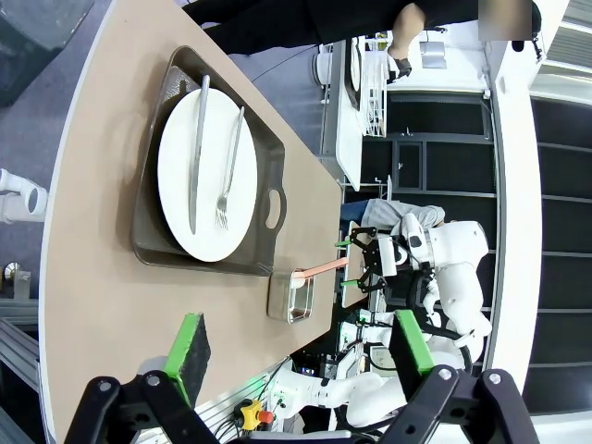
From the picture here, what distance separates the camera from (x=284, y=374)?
1168 millimetres

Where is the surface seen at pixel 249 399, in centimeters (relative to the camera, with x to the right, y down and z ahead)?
(-14.3, 53.3, 94.1)

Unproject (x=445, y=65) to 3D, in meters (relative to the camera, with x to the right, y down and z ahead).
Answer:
(1.900, -2.048, 3.627)

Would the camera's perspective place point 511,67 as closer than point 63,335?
No

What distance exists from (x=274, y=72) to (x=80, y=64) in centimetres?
166.4

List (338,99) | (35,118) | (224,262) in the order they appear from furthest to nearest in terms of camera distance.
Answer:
(338,99) > (35,118) > (224,262)

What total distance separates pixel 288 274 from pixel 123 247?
41.9 centimetres

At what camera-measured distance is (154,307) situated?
15.78 inches

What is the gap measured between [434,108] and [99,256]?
4859 mm

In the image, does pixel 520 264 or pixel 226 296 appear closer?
pixel 226 296

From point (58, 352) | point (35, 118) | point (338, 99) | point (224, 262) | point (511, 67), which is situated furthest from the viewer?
point (511, 67)

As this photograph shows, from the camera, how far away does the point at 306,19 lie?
1013 mm

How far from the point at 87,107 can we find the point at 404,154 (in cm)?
457.3

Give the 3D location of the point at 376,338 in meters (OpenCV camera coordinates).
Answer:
(0.576, 0.785, 2.241)

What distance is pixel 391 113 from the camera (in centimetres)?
453.4

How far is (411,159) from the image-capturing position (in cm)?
438.0

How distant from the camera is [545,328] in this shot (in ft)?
10.637

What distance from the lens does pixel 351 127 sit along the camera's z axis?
167.5 cm

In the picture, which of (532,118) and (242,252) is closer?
(242,252)

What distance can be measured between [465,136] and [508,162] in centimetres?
70.9

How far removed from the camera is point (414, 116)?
440.6cm

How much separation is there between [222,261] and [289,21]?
3.005ft

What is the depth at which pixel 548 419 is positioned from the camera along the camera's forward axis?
9.613ft
